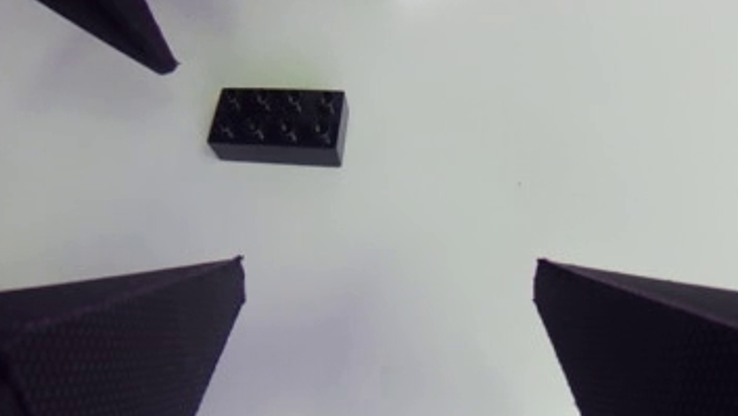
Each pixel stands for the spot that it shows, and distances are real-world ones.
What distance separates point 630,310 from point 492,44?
9.67 inches

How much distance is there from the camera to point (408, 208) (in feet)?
0.83

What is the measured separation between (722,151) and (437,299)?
0.695 feet

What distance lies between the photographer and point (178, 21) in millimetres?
307

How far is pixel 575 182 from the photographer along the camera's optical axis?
0.25 m

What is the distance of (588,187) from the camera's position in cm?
24.9

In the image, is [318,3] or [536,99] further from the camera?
[318,3]

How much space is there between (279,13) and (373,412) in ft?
0.83

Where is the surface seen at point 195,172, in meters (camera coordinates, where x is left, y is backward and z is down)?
(0.102, -0.266, -0.019)

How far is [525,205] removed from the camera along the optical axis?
0.25 meters

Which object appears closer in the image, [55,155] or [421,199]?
[421,199]

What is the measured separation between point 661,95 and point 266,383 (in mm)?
293

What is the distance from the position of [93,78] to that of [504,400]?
1.100 ft

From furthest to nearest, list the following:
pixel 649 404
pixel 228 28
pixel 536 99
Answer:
pixel 228 28 > pixel 536 99 > pixel 649 404

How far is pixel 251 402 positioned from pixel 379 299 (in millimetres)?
83

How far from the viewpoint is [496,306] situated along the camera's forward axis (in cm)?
23.3

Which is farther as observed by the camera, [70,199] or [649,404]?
[70,199]

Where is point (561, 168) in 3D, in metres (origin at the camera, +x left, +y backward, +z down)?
(-0.109, -0.254, -0.021)

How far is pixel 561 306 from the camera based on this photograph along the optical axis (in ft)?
0.32

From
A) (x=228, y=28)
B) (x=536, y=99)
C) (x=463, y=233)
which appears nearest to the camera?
(x=463, y=233)

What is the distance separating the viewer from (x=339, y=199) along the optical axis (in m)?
0.26

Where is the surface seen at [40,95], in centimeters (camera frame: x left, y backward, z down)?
(25.5, -29.6, -7.7)

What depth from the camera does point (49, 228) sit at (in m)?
0.26
